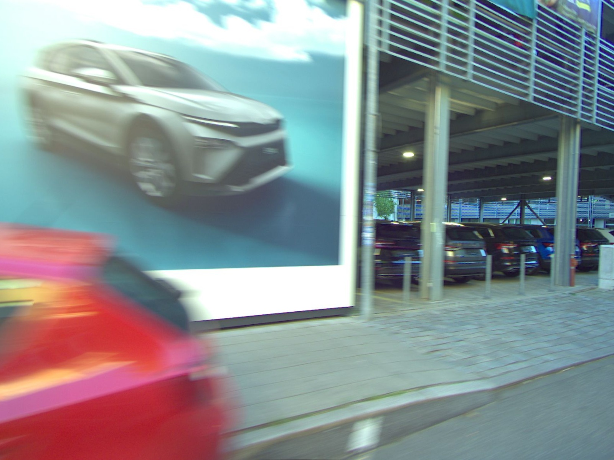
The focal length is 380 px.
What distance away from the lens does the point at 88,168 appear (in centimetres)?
420

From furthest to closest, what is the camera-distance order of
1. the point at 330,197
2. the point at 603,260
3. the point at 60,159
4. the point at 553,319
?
the point at 603,260 → the point at 553,319 → the point at 330,197 → the point at 60,159

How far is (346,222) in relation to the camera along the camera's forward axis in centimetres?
597

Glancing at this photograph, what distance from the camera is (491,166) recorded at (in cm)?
2359

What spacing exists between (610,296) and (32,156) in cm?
1136

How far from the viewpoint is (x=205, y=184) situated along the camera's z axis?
4.86 metres

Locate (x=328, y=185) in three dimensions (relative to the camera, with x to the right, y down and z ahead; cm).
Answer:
(33, -66, 584)

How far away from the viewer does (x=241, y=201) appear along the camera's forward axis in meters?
5.16

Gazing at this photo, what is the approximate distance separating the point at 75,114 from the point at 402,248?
21.8ft

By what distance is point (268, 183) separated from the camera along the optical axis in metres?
5.32

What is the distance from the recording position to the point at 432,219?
7.68m

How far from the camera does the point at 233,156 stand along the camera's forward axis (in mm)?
5064

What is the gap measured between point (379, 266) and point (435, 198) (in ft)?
5.91

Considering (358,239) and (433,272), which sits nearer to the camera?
(358,239)

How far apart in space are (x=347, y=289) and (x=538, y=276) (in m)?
8.28

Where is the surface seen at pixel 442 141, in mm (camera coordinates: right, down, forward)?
(2771, -1742, 7773)

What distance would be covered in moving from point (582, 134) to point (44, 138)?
17033 mm

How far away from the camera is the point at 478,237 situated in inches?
398

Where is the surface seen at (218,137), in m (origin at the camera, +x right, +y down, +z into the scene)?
(-1.16, -1.17, 4.92)

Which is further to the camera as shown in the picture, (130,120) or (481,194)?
(481,194)

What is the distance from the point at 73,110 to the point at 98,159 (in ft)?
1.81

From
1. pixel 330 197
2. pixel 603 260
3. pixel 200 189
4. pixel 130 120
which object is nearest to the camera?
pixel 130 120
